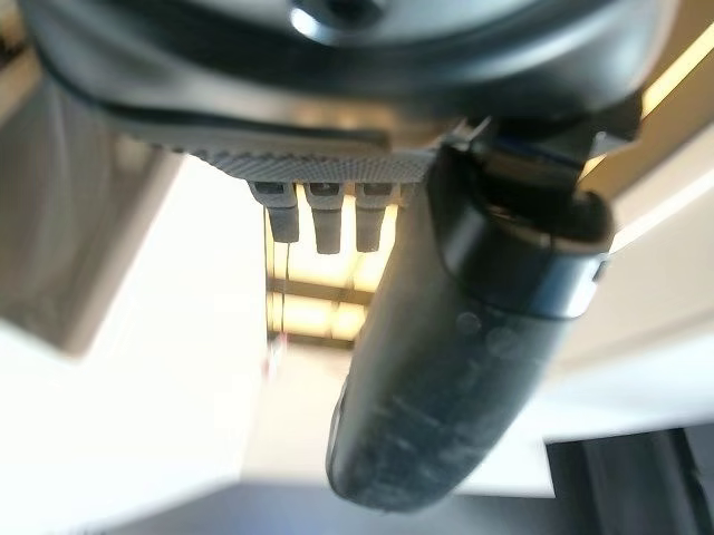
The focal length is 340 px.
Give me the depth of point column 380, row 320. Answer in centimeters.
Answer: 7.5 cm from the camera.
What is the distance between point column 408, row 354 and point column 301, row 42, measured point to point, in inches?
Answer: Estimated: 2.2 in.
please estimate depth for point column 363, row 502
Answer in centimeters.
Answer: Point column 363, row 502 sits about 10.7 cm away.
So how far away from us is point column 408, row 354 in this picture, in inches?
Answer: It's roughly 2.8 in from the lens.
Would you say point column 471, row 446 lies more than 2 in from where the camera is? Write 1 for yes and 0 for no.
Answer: 1
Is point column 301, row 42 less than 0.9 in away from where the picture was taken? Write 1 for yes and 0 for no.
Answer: 0
